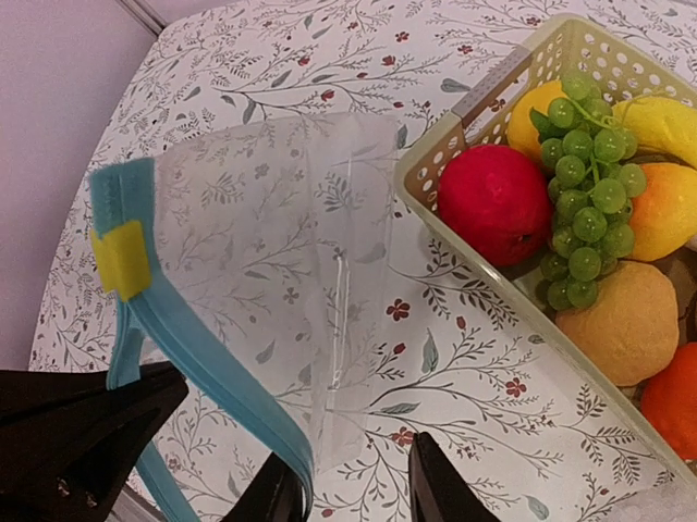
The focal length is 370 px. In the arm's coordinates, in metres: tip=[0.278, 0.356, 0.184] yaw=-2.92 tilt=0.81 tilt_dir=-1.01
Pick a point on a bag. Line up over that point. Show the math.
Bag: at (241, 241)
Where the gripper would land: (435, 400)
Gap right in the picture ~ -0.171 m
Gap up in the picture ~ 0.145 m
Picture right, in the arm's axes = (cos(yaw), sin(yaw)) = (cos(-2.92), sin(-2.92)) = (-0.976, -0.220)
Picture up, in the arm's axes = (-sin(yaw), cos(yaw)) = (0.220, -0.976)
Move = gap right * picture right + gap up * picture up = -0.171 * (-0.976, -0.220) + 0.145 * (0.220, -0.976) = (0.199, -0.104) m
Goal = tip + move = (0.278, 0.356) + (0.199, -0.104) = (0.477, 0.252) m
Distance to move = sqrt(0.199**2 + (-0.104)**2) = 0.225 m
Lined up already (within 0.02 m)? 0.225 >= 0.02, so no
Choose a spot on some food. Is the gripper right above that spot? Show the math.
Food: at (494, 203)
Where the gripper would land: (435, 400)
Gap right in the picture ~ 0.052 m
Gap up in the picture ~ 0.112 m
Picture right, in the arm's axes = (cos(yaw), sin(yaw)) = (cos(-2.92), sin(-2.92)) = (-0.976, -0.220)
Picture up, in the arm's axes = (-sin(yaw), cos(yaw)) = (0.220, -0.976)
Move = gap right * picture right + gap up * picture up = 0.052 * (-0.976, -0.220) + 0.112 * (0.220, -0.976) = (-0.026, -0.121) m
Goal = tip + move = (0.278, 0.356) + (-0.026, -0.121) = (0.252, 0.235) m
Distance to move = sqrt((-0.026)**2 + (-0.121)**2) = 0.124 m
Lined up (within 0.02 m)? 0.124 >= 0.02, so no
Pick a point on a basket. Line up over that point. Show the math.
Basket: at (570, 42)
Where the gripper would land: (435, 400)
Gap right in the picture ~ 0.148 m
Gap up in the picture ~ 0.252 m
Picture right, in the arm's axes = (cos(yaw), sin(yaw)) = (cos(-2.92), sin(-2.92)) = (-0.976, -0.220)
Picture up, in the arm's axes = (-sin(yaw), cos(yaw)) = (0.220, -0.976)
Move = gap right * picture right + gap up * picture up = 0.148 * (-0.976, -0.220) + 0.252 * (0.220, -0.976) = (-0.089, -0.279) m
Goal = tip + move = (0.278, 0.356) + (-0.089, -0.279) = (0.189, 0.077) m
Distance to move = sqrt((-0.089)**2 + (-0.279)**2) = 0.293 m
Lined up already (within 0.02 m)? 0.293 >= 0.02, so no
